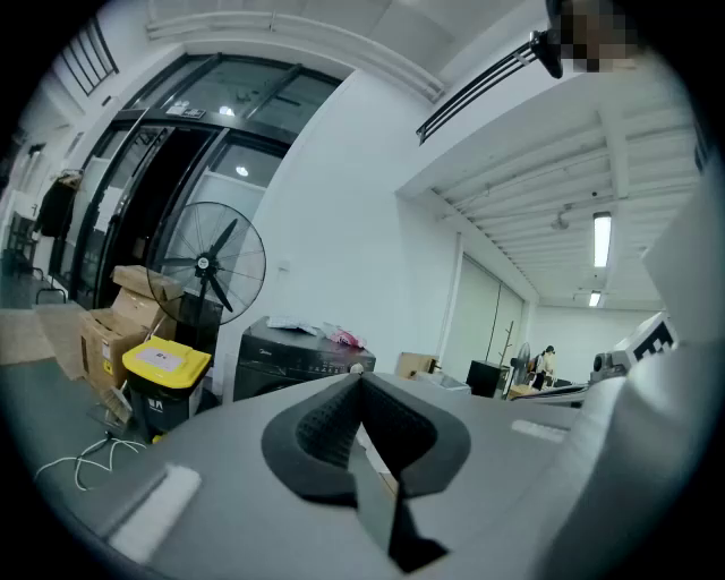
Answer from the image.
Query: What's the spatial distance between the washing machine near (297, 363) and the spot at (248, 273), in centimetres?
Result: around 75.2 centimetres
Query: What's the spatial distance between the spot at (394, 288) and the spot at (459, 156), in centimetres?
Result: around 132.9 centimetres
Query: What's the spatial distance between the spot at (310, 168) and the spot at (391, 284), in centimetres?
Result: around 137.1 centimetres
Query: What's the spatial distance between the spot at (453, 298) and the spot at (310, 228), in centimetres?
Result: around 188.4 centimetres
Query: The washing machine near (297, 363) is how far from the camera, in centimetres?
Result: around 61.3 centimetres
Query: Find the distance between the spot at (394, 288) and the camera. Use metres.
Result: around 1.702 metres
